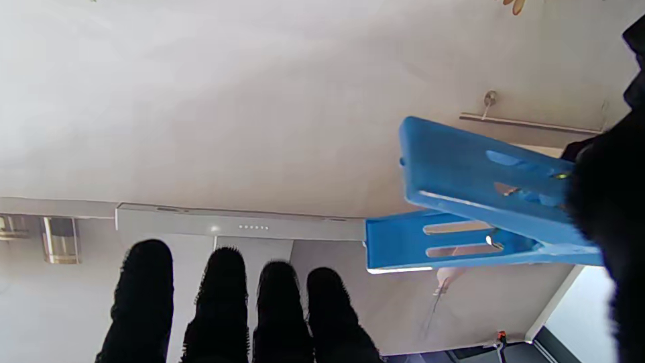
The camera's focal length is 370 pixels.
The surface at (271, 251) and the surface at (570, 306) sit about 107.0 centimetres from each other.
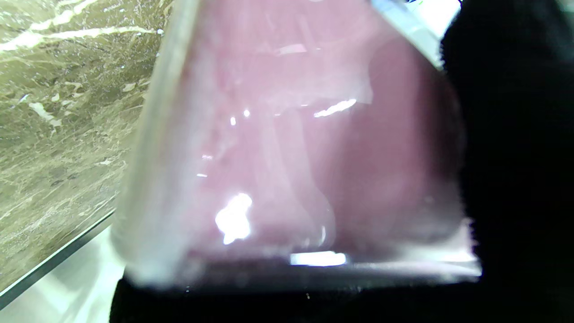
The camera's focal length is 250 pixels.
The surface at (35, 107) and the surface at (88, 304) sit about 47.0 centimetres from each other.
